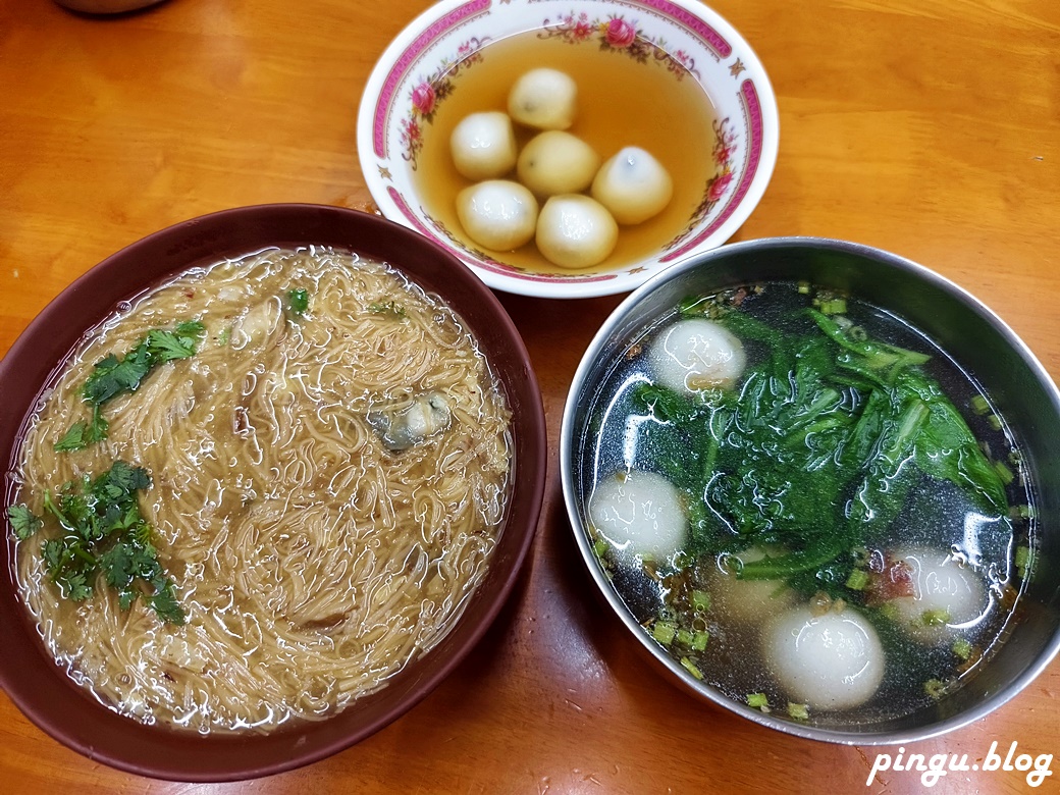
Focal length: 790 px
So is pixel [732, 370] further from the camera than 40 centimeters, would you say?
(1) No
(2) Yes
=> (1)
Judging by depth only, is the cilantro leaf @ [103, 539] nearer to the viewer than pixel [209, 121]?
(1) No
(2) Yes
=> (2)
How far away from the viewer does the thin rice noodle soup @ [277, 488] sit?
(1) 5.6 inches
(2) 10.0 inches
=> (2)
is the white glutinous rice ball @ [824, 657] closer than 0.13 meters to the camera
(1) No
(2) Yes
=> (1)
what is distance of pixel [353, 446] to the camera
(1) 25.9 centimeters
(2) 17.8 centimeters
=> (1)
